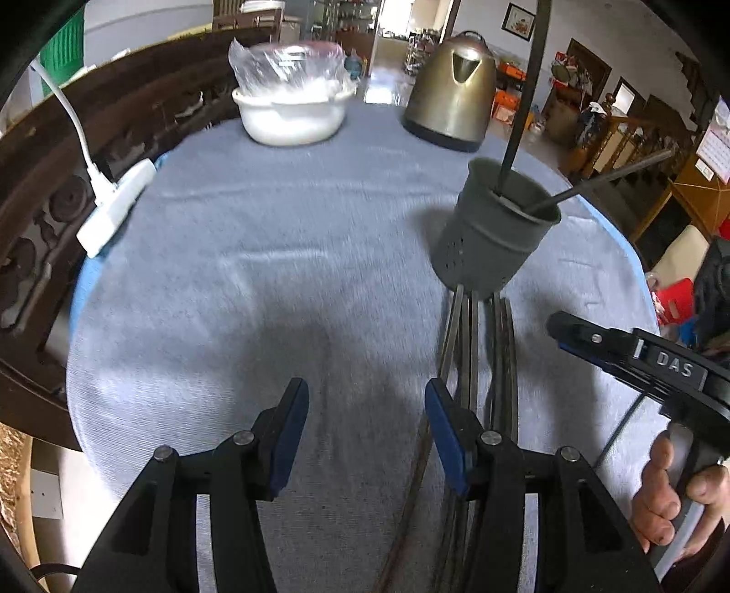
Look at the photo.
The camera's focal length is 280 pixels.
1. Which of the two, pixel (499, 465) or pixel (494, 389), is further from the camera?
Pixel (494, 389) is the farther one.
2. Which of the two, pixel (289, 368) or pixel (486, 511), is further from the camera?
Pixel (289, 368) is the farther one.
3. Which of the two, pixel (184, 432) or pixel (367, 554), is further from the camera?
Pixel (184, 432) is the farther one.
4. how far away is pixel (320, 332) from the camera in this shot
It's roughly 20.3 cm from the lens.
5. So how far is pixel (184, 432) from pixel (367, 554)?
It comes to 14.3 cm.
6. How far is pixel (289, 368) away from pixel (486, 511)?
Estimated: 15.8 cm.
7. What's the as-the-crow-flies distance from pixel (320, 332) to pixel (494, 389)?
Somewhere around 14.0 cm.
